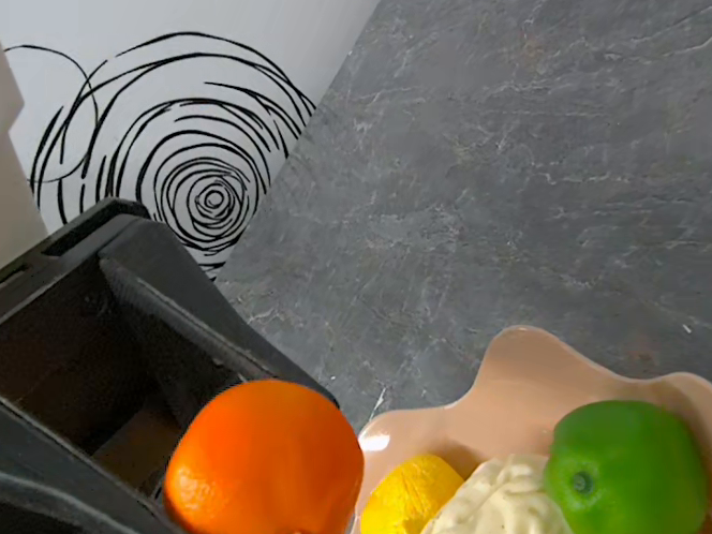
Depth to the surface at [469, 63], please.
Somewhere near 56.2 centimetres.
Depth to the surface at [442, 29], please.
Somewhere near 61.7 centimetres.
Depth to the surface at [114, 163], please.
Somewhere near 74.7 centimetres.
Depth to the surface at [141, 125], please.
Somewhere near 74.8 centimetres.
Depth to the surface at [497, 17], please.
Somewhere near 56.2 centimetres.
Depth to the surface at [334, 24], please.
Somewhere near 79.1 centimetres.
